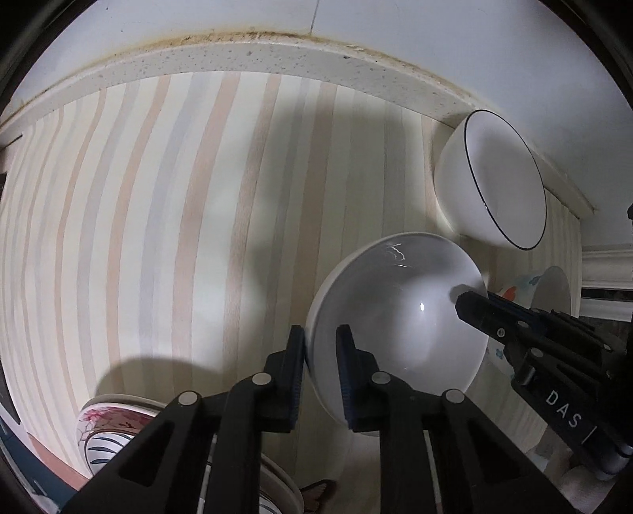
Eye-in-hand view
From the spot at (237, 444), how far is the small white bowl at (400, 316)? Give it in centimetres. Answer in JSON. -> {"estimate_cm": 12.0}
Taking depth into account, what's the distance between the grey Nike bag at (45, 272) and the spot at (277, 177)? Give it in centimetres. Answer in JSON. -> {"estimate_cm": null}
